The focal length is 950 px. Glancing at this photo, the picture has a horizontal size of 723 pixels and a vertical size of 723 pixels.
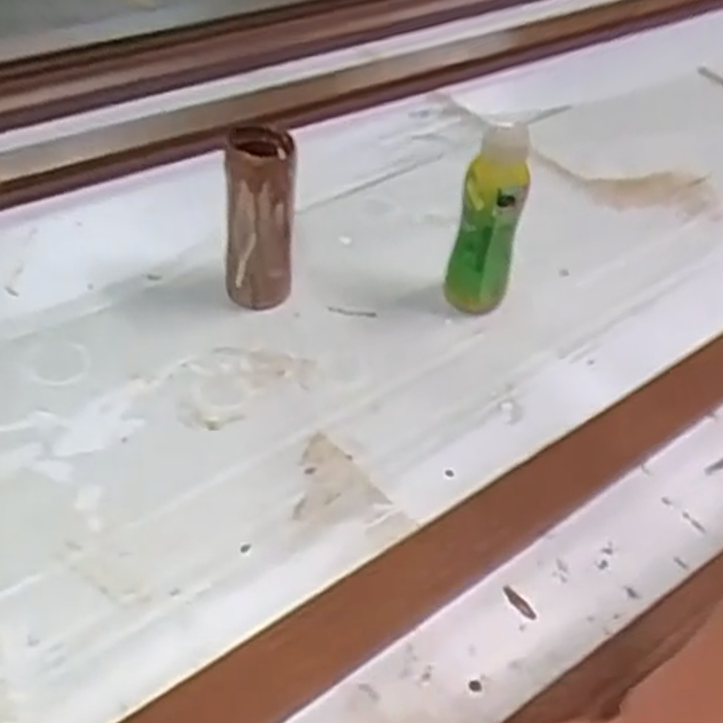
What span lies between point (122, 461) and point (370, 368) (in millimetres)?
233

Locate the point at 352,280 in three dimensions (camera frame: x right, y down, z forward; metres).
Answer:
(-0.009, -0.079, 0.925)

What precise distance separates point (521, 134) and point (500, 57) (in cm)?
62.1

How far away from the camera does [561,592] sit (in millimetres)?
679

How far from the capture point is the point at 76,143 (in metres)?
1.056

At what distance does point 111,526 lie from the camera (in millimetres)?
682

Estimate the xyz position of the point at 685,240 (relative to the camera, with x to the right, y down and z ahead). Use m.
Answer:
(0.373, -0.140, 1.096)

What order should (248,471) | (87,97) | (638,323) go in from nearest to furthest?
1. (248,471)
2. (638,323)
3. (87,97)

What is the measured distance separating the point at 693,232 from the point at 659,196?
0.249 feet

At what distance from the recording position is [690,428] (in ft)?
2.710

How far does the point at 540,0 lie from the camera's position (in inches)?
63.92

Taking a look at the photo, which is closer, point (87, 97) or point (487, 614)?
point (487, 614)

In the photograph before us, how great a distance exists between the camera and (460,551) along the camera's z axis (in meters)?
0.690

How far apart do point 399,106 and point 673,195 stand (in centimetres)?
37.0

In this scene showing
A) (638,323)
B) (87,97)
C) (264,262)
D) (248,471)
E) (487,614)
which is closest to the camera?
(487,614)

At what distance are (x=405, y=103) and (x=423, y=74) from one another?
0.080m

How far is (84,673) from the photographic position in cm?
59.2

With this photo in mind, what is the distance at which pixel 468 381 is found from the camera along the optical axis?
0.847 metres

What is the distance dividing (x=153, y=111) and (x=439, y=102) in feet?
1.249

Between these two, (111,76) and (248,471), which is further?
(111,76)

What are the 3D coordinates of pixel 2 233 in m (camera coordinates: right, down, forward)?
(-0.348, -0.123, 0.928)

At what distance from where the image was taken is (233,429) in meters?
0.763

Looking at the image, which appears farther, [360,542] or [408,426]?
[408,426]
